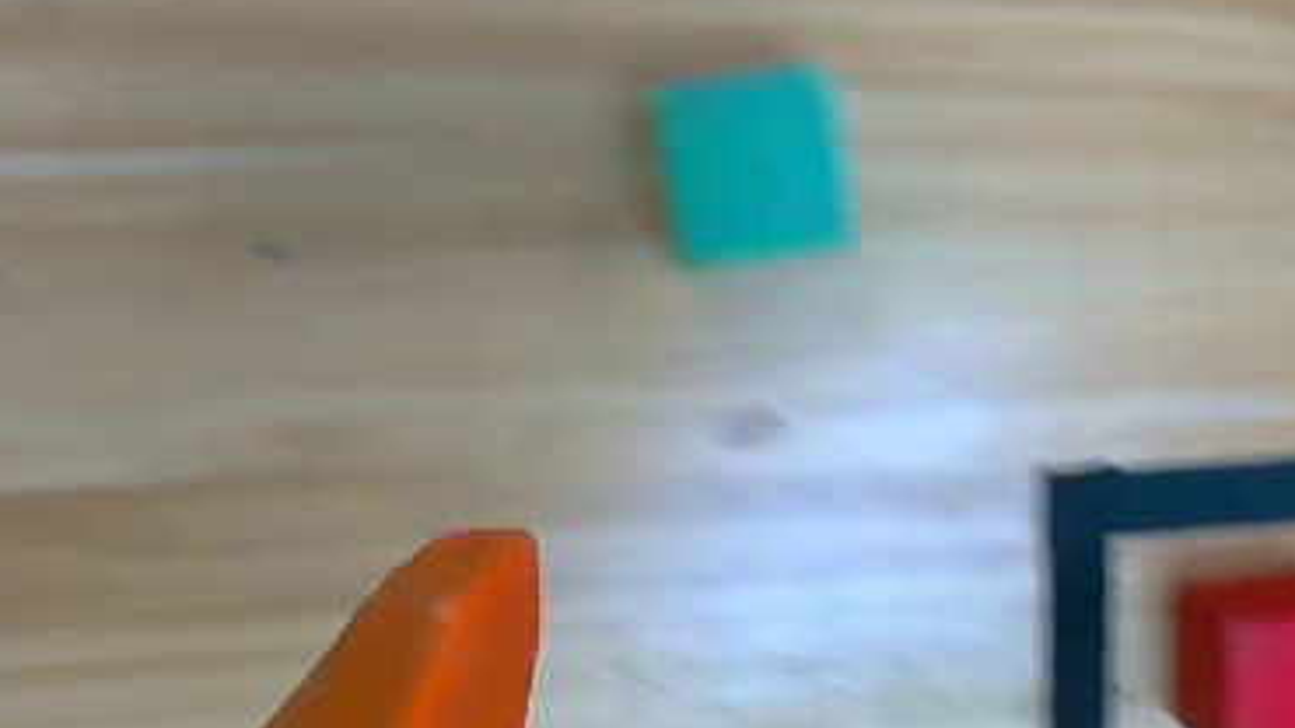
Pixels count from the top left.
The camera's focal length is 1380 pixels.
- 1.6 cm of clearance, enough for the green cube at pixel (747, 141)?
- no
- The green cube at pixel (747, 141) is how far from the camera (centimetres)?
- 30.0 cm
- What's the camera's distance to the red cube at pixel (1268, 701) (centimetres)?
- 34.6 cm
